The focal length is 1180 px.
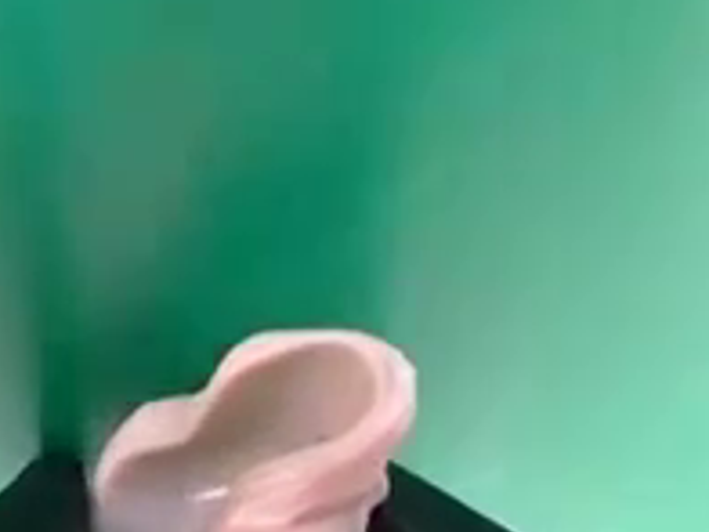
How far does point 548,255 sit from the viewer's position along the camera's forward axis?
10.7 cm

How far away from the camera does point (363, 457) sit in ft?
0.304

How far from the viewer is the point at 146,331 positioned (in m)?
0.100

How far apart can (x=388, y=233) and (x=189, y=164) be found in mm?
18

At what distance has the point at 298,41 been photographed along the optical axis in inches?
3.58

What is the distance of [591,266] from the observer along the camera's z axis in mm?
108

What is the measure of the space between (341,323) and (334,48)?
0.025 metres

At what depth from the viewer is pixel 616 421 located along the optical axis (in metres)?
0.119

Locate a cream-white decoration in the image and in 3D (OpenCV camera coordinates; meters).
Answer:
[251,497], at (-0.008, 0.018, 0.090)

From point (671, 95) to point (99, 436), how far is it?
0.183 feet

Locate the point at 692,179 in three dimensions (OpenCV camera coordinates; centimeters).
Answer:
(2.7, -0.7, 10.6)

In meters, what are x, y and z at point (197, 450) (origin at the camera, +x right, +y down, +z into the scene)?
(-0.013, 0.015, 0.092)

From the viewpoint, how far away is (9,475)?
0.104 metres

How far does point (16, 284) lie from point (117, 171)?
0.043 ft

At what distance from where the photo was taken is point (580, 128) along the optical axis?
0.101 m
